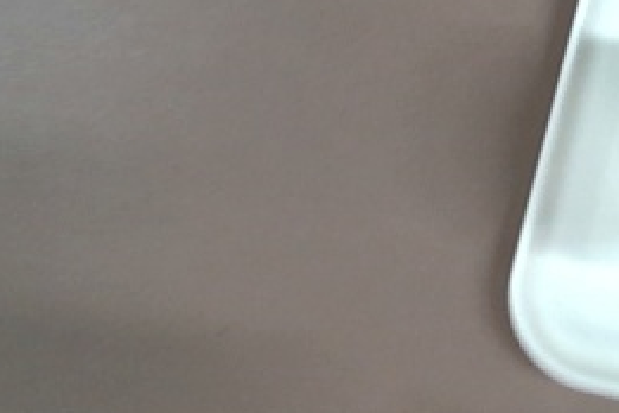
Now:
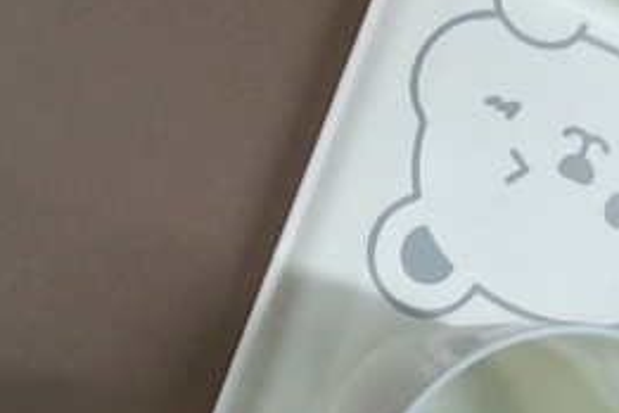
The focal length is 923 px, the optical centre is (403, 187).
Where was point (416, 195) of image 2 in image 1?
out of view
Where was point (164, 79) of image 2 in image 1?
out of view
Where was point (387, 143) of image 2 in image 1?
out of view
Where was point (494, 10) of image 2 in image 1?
out of view
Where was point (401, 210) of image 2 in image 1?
out of view
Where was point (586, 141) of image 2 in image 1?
out of view
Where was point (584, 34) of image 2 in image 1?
out of view
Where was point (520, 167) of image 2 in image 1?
out of view
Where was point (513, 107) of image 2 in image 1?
out of view
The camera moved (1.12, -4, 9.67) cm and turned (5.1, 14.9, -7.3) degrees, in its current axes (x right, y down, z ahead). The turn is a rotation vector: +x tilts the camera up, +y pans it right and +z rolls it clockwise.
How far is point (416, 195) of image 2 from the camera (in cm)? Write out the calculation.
Same point in image 1: out of view, so can't triangulate
Depth by eye ≈ 23.7 cm
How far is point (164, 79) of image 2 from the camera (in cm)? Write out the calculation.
Same point in image 1: out of view, so can't triangulate
Depth by eye ≈ 22.6 cm
